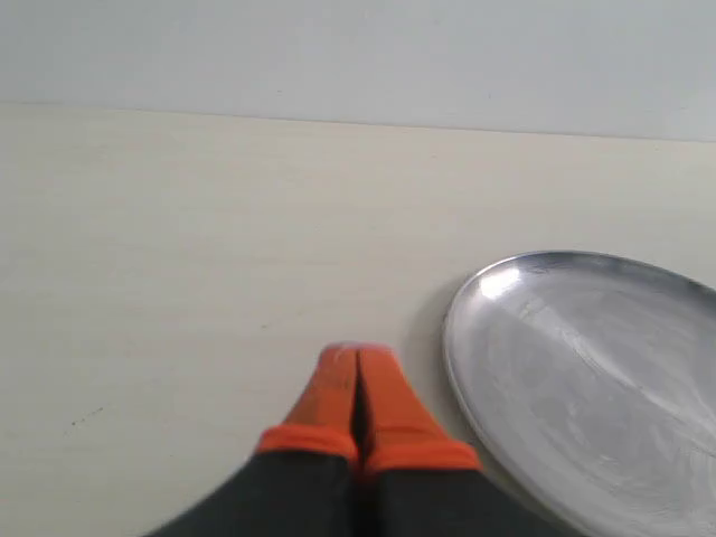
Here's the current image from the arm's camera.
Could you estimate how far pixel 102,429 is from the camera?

Approximately 30.0 centimetres

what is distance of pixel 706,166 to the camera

Approximately 65.3 centimetres

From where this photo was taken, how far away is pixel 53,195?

Approximately 47.8 centimetres

